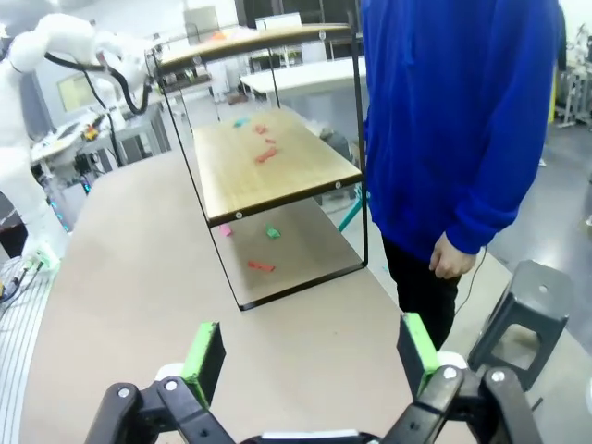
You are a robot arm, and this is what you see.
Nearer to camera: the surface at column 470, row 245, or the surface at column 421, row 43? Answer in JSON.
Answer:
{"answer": "surface at column 421, row 43"}
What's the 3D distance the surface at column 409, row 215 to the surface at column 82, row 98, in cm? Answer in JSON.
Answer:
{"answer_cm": 309}
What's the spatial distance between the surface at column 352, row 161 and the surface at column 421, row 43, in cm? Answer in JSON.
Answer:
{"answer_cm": 193}
